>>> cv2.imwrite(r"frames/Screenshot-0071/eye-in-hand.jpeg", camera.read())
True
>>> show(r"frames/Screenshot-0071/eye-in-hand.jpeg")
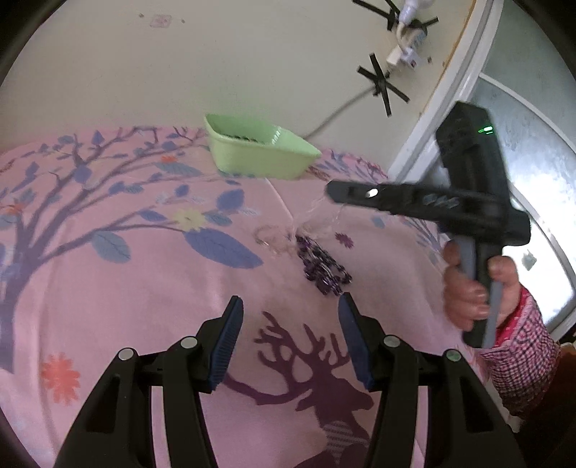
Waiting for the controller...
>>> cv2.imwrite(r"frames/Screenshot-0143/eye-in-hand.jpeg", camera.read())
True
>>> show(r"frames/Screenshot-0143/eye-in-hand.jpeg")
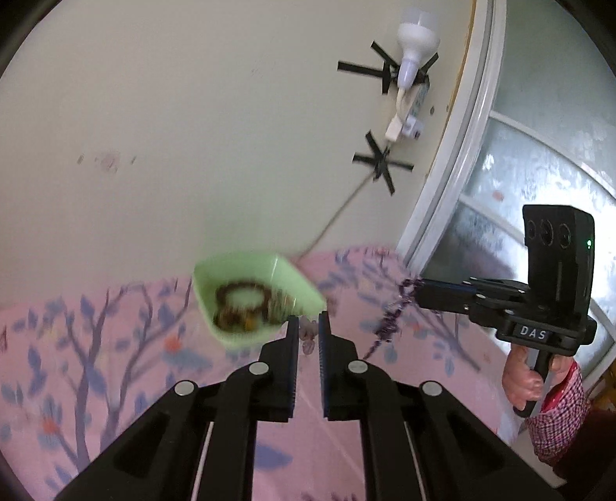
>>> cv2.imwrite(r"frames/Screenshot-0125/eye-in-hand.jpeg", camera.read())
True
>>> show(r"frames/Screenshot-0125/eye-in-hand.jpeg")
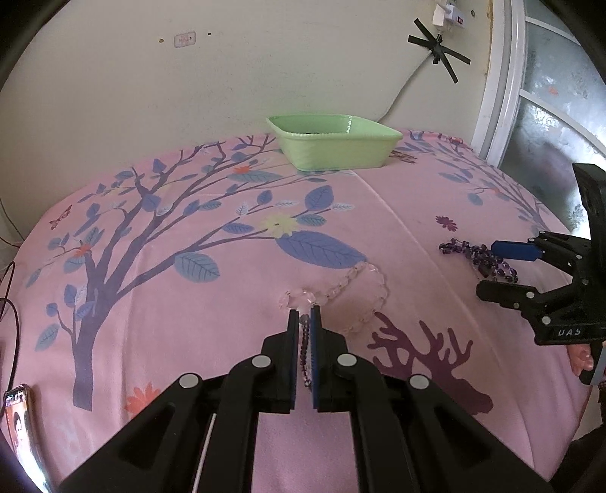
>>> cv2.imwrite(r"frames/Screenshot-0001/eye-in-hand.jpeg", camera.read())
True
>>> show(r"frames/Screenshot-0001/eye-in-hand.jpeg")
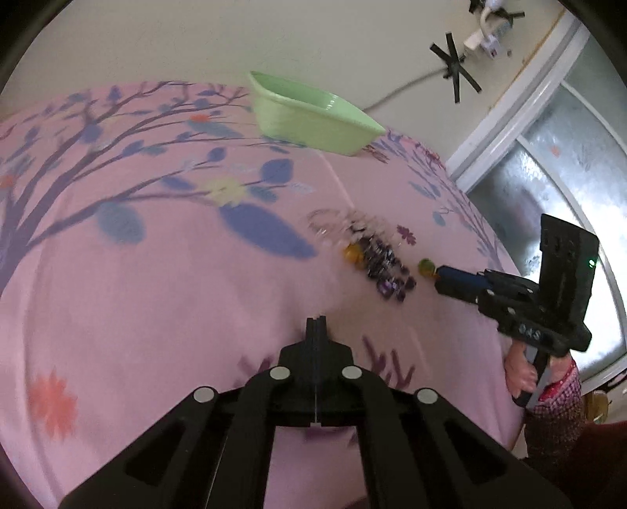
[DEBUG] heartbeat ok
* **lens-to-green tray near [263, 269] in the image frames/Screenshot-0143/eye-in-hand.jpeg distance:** 431 mm
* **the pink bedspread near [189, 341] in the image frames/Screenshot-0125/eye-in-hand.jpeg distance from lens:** 124 mm
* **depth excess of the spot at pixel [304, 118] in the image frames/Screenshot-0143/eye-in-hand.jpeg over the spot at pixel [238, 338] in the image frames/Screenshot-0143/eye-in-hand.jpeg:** 83 mm
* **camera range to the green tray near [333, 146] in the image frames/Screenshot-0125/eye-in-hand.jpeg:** 253 mm
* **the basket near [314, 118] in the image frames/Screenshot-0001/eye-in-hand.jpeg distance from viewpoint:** 216 mm
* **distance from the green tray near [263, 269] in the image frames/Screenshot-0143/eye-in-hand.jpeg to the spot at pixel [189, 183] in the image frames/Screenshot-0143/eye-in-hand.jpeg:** 203 mm
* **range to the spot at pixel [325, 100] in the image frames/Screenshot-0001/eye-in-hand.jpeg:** 334 mm
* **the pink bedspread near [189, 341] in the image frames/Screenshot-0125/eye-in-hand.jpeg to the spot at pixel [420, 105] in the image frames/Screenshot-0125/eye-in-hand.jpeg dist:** 601 mm
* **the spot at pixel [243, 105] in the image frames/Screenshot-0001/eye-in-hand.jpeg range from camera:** 273 mm
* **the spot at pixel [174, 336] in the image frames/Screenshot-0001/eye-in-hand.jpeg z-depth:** 94 mm
